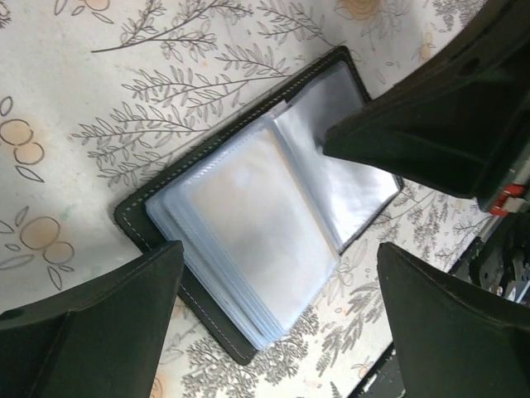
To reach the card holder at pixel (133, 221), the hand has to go left.
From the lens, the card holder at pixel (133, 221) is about 6 inches away.
